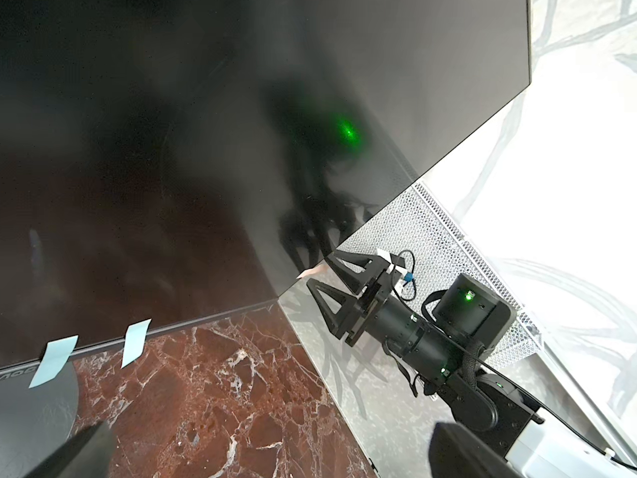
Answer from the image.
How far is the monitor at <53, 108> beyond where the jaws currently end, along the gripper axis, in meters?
0.049m
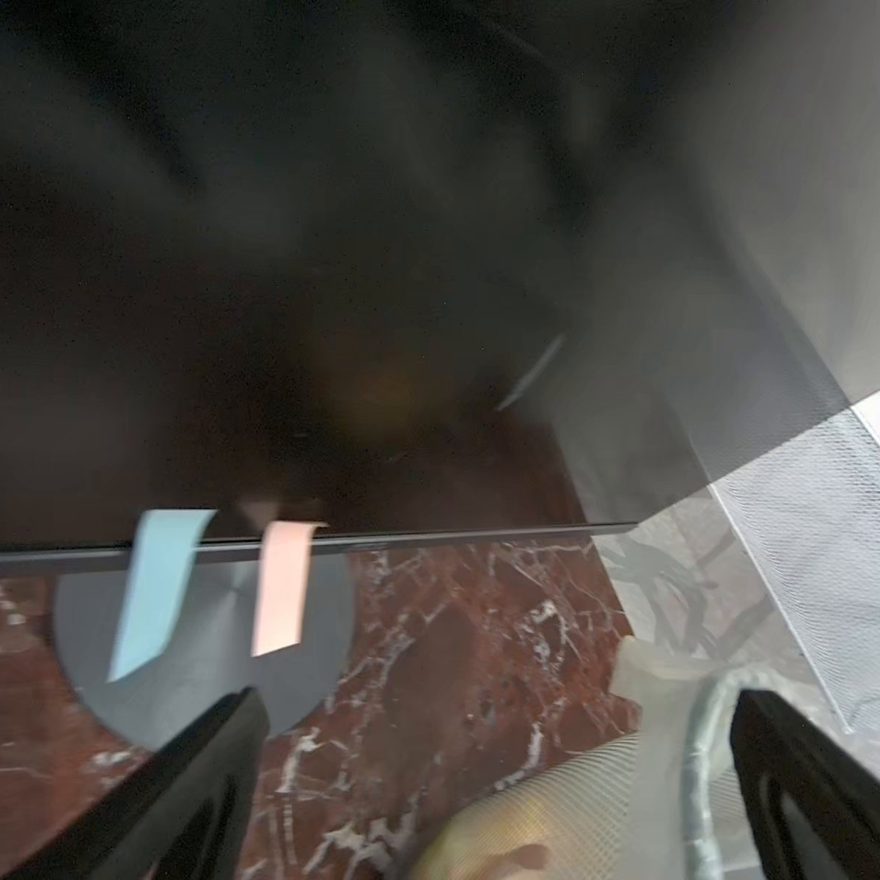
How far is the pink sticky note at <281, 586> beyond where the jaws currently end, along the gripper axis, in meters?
0.106m
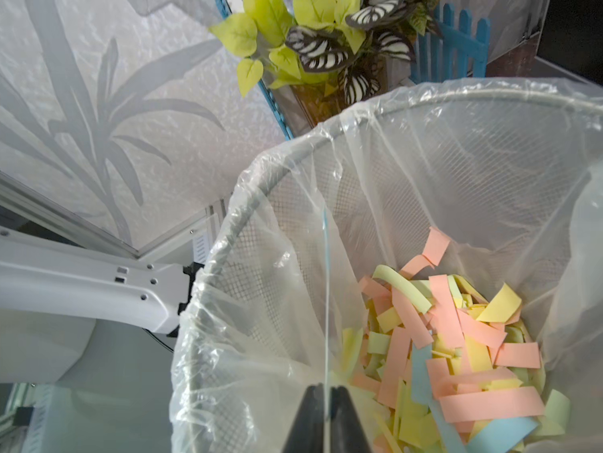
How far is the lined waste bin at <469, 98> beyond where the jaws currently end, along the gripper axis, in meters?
0.114m
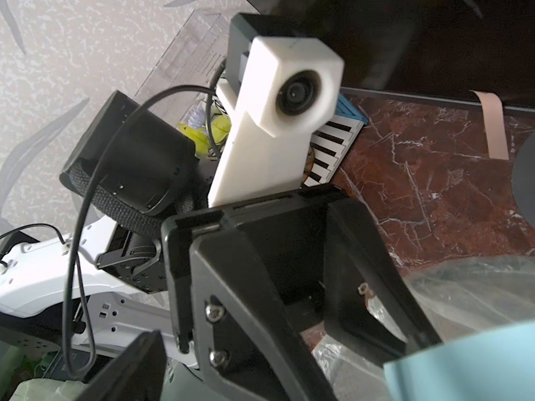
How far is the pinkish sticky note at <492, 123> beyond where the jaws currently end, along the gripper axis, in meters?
0.230m
